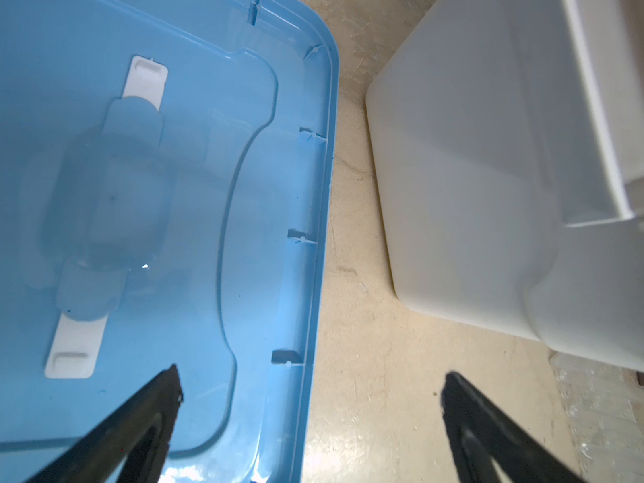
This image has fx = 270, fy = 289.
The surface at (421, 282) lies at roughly 19.5 cm from the camera.
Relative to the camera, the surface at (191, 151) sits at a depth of 16.2 cm.
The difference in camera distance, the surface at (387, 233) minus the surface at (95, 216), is 8.9 cm.
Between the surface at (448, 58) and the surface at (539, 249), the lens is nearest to the surface at (539, 249).
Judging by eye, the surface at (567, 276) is 11.4 cm from the camera.
